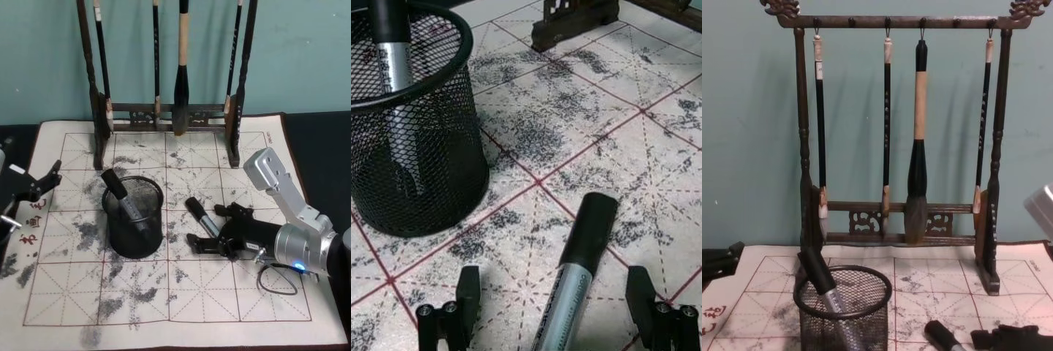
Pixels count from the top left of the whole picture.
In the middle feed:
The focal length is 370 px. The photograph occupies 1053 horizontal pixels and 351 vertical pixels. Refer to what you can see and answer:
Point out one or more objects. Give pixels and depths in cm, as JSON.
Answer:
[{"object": "pen holder", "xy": [381, 124], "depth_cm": 15.3}]

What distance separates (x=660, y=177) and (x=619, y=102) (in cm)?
7.7

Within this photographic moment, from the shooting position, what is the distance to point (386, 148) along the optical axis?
0.16m

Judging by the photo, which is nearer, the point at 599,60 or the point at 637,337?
the point at 637,337

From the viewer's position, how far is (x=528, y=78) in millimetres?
307

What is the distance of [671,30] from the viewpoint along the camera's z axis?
0.35m

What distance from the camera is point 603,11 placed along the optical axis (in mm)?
349

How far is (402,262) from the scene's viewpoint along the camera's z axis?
0.665 ft

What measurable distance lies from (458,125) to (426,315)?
9.0 centimetres

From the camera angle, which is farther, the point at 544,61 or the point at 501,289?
the point at 544,61

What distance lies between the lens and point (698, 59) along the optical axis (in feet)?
1.04

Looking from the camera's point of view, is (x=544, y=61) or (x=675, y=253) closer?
(x=675, y=253)

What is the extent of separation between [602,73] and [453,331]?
0.799 feet

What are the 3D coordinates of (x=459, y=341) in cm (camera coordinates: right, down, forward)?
(-2.3, 5.7, 12.8)

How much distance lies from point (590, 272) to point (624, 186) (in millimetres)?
70

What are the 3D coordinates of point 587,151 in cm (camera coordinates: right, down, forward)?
(4.2, -1.6, 24.9)

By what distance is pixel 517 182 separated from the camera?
0.23 metres

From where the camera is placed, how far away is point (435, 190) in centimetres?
19.3
